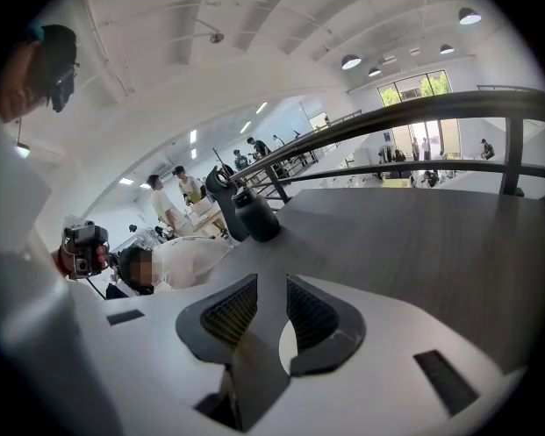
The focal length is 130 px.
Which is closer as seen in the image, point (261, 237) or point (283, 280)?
point (283, 280)

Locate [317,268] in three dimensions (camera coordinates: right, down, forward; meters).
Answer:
(0.105, 0.118, 0.295)

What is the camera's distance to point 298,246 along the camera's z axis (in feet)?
1.279

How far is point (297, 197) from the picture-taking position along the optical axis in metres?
0.673

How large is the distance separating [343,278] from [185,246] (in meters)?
0.776

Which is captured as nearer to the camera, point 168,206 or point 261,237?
point 261,237

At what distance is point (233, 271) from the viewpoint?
1.485 feet

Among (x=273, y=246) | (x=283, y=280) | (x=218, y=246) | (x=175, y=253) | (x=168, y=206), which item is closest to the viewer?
(x=283, y=280)

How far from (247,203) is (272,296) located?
1.006 feet

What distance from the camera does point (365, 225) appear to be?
12.04 inches

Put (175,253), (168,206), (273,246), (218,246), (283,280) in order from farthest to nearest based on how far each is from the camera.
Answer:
(168,206)
(218,246)
(175,253)
(273,246)
(283,280)

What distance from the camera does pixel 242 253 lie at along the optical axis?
51.5 cm

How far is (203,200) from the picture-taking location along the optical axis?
8.093 ft

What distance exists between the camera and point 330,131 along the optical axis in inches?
18.46

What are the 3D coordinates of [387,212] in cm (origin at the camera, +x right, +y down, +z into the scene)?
(30.4, -1.2, 29.0)

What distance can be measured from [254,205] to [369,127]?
1.632ft

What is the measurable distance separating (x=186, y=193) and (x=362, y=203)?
2.949 metres

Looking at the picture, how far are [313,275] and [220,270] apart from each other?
1.229ft

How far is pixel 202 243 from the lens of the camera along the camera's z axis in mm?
753

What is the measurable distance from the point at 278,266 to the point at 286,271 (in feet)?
0.117

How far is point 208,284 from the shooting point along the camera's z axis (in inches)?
17.91

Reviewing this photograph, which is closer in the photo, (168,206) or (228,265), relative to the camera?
(228,265)

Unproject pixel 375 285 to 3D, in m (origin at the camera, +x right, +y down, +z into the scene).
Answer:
(0.182, 0.121, 0.189)
